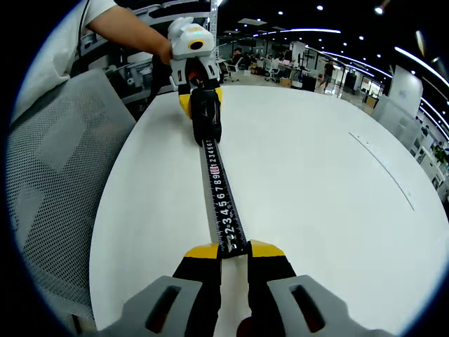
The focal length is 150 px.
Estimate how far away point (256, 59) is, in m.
4.098
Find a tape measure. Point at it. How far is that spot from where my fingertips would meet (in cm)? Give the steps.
Where the fingertips would meet: at (234, 240), depth ≈ 12.5 cm
Tape measure: at (228, 225), depth ≈ 12.8 cm
Forward = object depth - fingertip depth = 12.8 - 12.5 = 0.3 cm
Right of the fingertips ≈ -0.6 cm
Down from the fingertips ≈ -1.5 cm
Total distance = sqrt(forward^2 + right^2 + down^2) = sqrt(0.3^2 + (-0.6)^2 + (-1.5)^2) = 1.6 cm
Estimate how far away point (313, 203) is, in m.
0.164
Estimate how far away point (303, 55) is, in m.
3.482
